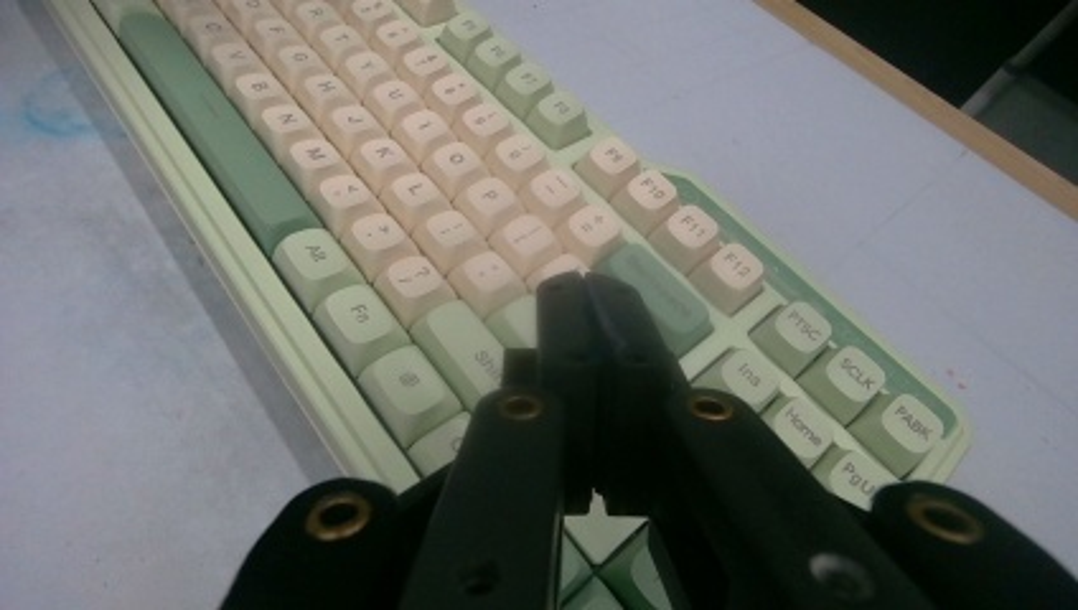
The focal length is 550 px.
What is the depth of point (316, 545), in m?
0.055
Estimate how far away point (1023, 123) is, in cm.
127.2
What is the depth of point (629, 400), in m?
0.077
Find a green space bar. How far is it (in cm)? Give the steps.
Position in the image: (268, 202)
Opposite edges: (189, 143), (235, 112)
Size in the image = √((235 − 189)² + (143 − 112)²) = 55 px
Actual size ≈ 1.7 cm
Depth = focal length × actual size / size in the image = 550 × 1.7 / 55 = 17.0 cm
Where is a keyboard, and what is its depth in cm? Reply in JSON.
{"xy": [395, 179], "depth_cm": 17.5}
